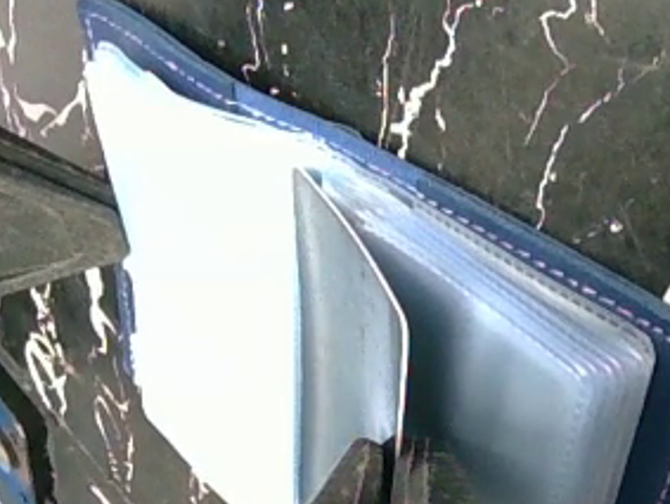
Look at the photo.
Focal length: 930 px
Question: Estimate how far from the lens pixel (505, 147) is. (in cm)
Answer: About 13 centimetres from the camera.

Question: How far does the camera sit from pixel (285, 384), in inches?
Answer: Roughly 7 inches.

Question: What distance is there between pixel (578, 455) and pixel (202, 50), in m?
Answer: They're about 0.11 metres apart.

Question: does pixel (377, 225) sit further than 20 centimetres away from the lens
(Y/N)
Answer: N

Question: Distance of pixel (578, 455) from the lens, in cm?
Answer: I'd say 12 centimetres.

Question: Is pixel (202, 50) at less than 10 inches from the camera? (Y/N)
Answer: Y

